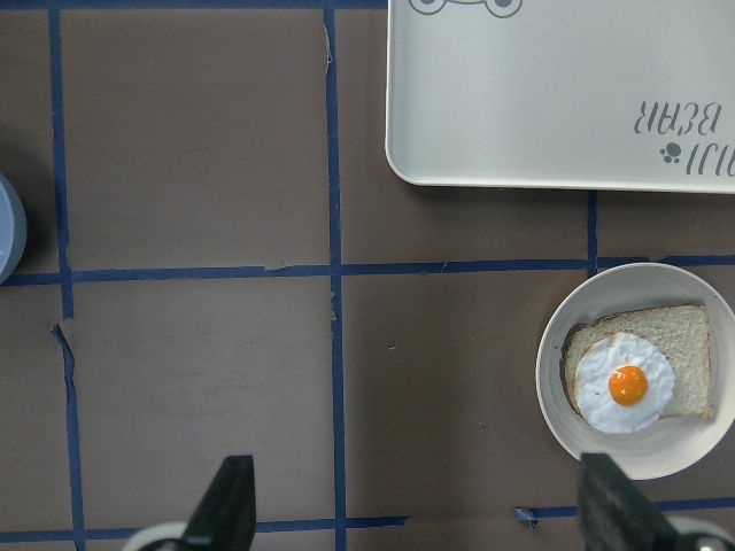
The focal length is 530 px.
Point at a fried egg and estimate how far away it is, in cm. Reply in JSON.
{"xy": [624, 379], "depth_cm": 47.1}
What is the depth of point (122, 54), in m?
0.466
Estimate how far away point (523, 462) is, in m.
0.503
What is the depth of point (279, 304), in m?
0.484
